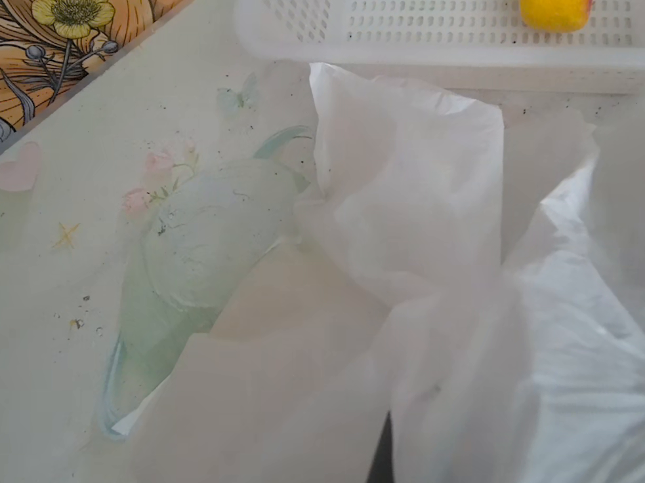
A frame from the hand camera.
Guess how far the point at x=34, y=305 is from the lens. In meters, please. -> 0.464 meters
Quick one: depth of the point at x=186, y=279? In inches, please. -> 16.4 inches
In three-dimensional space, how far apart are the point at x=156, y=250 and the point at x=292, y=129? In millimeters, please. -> 155 millimeters
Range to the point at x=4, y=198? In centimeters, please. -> 50.2 centimeters
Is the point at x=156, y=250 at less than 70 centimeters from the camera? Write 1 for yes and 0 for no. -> 1
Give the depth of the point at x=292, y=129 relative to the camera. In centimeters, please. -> 41.2 centimeters
